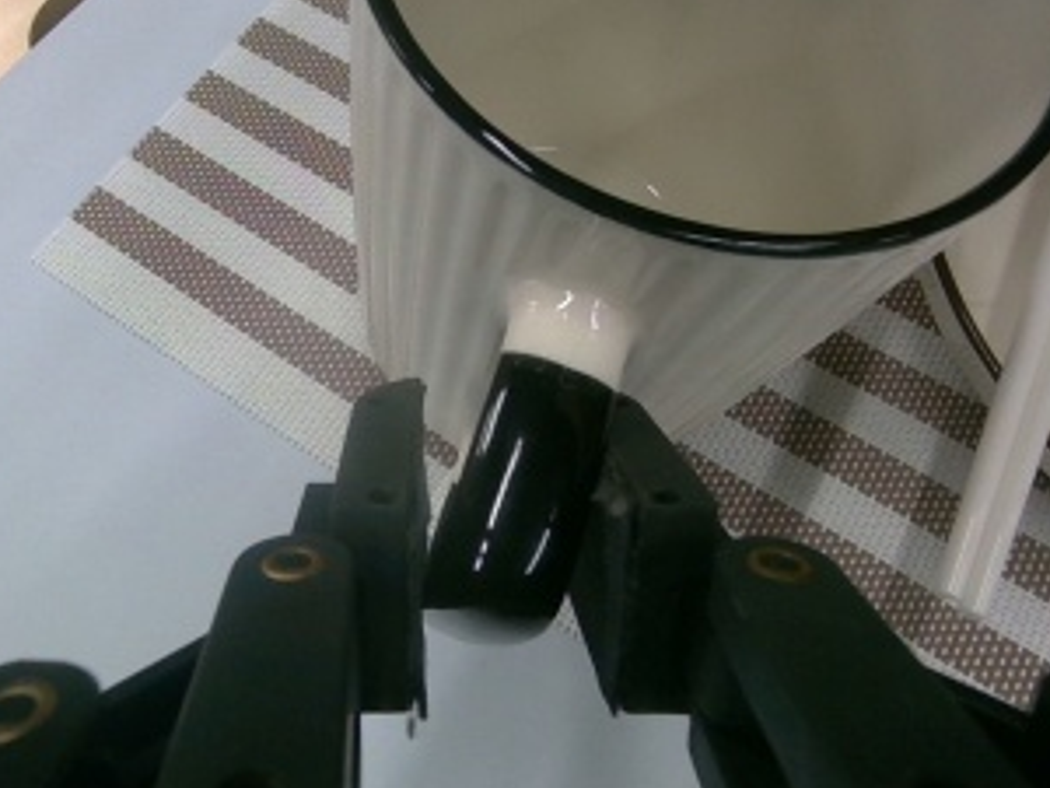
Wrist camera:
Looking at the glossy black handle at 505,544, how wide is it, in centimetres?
1.2 centimetres
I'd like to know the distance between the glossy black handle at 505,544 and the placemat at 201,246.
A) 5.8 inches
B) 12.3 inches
A
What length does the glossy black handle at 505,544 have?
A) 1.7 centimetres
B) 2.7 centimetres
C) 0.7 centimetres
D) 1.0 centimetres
B
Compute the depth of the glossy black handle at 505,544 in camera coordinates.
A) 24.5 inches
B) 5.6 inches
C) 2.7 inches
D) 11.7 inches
C
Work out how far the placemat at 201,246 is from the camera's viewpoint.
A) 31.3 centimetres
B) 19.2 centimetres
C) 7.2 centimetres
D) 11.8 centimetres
B
